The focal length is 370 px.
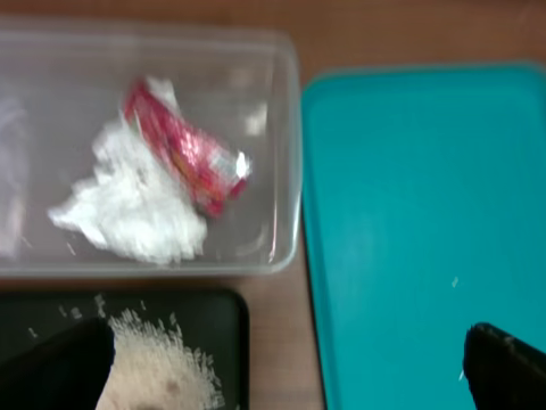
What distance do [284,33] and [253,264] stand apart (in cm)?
25.6

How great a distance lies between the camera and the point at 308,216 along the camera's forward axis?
0.37m

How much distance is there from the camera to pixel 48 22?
1.305ft

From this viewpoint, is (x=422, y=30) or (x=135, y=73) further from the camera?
(x=422, y=30)

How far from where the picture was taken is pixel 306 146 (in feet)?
1.27

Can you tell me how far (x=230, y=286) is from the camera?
36.0 centimetres

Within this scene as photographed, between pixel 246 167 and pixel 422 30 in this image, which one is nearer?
pixel 246 167

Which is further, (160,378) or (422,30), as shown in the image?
(422,30)

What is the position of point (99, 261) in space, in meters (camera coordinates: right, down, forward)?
(-0.162, 0.053, 0.352)

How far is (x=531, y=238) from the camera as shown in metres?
0.38

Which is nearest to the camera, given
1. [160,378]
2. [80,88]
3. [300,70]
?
[160,378]

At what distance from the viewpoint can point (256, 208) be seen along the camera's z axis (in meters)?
0.37

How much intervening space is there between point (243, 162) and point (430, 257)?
0.21 m

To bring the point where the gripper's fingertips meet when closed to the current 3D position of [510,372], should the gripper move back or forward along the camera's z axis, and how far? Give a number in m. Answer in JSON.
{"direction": "back", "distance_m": 0.021}

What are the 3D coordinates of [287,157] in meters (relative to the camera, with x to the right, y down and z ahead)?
(0.015, -0.048, 0.376)

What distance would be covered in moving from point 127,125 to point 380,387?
34.3cm

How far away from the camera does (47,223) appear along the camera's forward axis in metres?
0.36

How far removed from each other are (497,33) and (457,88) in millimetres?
95

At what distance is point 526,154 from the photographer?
0.40m

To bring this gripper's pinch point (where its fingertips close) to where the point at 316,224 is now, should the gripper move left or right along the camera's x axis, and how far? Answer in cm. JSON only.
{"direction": "right", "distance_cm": 4.1}

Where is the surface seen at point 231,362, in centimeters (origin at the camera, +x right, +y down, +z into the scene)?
(-3.8, 14.6, 34.4)

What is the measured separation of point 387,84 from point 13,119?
0.39 metres

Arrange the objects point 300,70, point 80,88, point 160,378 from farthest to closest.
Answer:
point 300,70 → point 80,88 → point 160,378

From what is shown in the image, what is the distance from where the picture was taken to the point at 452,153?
0.39m

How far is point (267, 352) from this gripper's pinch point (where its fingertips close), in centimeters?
27.6

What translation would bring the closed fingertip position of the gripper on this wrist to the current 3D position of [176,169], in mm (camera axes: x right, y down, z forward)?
(-90, -66, 242)

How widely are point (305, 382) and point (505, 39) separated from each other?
0.45 metres
